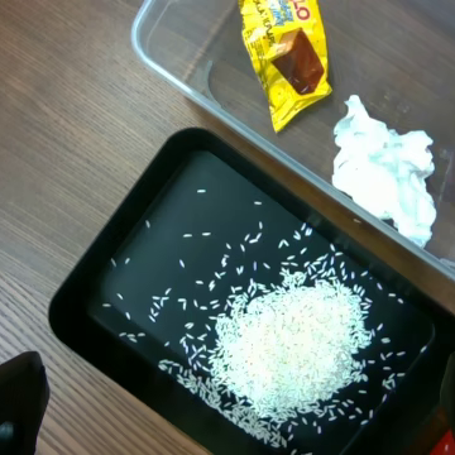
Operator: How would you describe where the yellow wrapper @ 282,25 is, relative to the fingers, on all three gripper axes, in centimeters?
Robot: 2.2 cm right, 7.4 cm up, 23.3 cm forward.
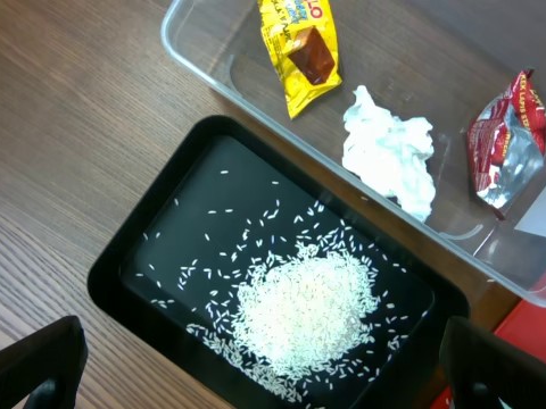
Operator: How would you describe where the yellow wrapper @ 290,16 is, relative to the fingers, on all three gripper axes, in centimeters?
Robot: 1.7 cm right, 7.8 cm up, 23.4 cm forward.
